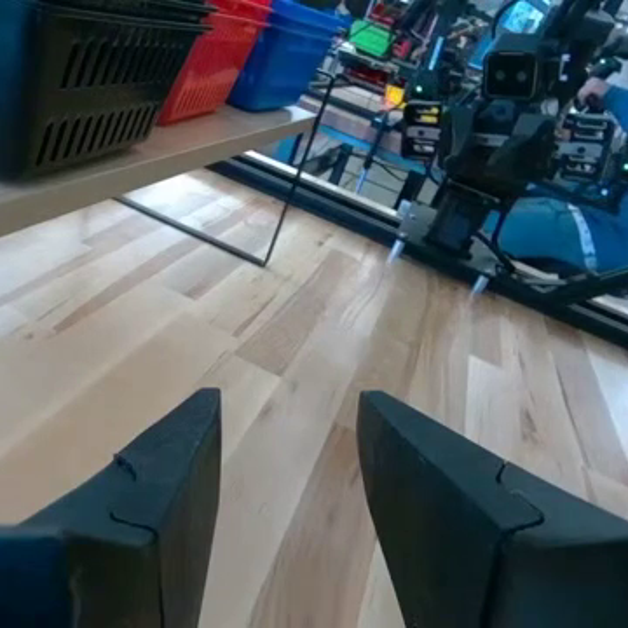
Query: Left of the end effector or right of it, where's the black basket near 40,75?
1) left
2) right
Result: 1
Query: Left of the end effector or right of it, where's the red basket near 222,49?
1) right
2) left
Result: 2
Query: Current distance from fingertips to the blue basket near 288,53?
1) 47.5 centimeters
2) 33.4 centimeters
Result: 2
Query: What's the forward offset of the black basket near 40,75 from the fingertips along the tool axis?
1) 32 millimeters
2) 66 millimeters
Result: 2
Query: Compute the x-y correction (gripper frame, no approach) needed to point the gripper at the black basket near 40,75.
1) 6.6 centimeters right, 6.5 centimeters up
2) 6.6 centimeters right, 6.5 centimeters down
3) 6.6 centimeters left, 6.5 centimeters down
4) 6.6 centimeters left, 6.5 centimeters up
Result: 4
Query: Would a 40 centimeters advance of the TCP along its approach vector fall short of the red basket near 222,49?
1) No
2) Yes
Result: 1
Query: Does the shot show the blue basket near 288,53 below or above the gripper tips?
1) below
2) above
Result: 2
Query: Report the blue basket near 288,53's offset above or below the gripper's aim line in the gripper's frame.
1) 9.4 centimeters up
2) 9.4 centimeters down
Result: 1
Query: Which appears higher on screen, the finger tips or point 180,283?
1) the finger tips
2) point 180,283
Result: 2
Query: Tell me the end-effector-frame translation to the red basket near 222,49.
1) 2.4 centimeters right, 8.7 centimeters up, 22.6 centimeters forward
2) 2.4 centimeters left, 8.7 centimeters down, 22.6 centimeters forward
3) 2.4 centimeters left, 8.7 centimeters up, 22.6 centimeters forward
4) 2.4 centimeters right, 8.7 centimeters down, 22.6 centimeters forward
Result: 3
